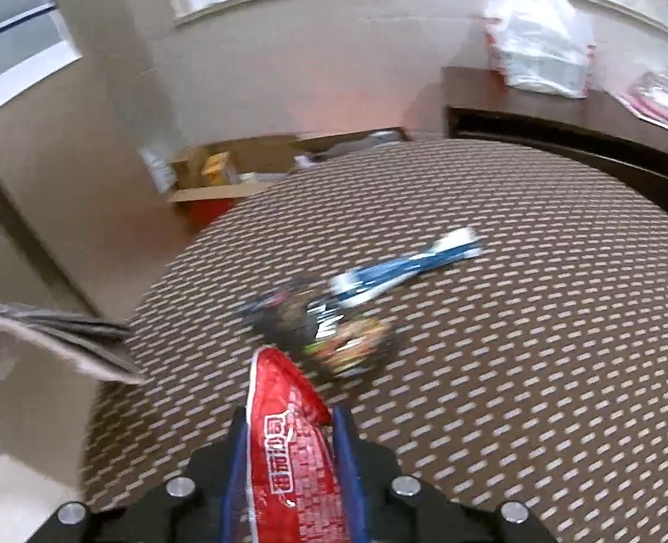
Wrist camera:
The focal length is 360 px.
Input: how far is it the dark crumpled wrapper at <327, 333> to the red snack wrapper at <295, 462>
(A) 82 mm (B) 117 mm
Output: (B)
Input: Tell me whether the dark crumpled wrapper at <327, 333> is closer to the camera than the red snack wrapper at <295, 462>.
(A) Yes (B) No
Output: (B)
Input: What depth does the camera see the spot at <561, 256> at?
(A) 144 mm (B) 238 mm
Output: (B)
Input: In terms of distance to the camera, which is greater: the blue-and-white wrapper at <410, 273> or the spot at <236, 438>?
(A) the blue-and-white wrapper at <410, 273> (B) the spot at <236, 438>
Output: (A)
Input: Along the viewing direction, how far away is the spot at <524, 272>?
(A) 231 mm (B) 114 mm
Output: (A)
